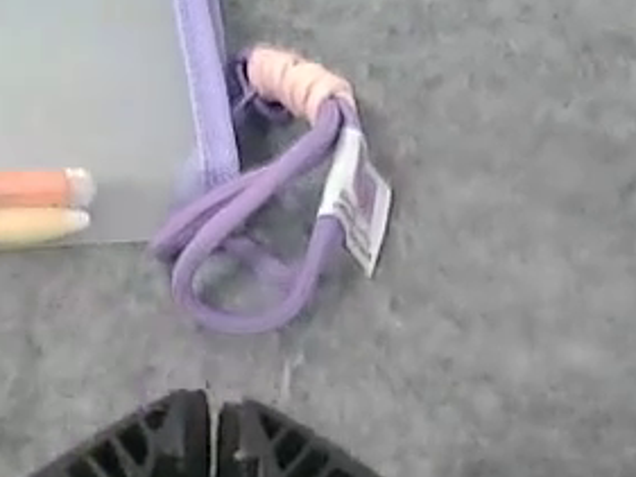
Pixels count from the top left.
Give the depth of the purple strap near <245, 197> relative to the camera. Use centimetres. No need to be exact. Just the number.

27

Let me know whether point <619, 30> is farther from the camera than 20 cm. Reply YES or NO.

YES

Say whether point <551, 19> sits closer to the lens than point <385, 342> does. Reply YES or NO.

NO

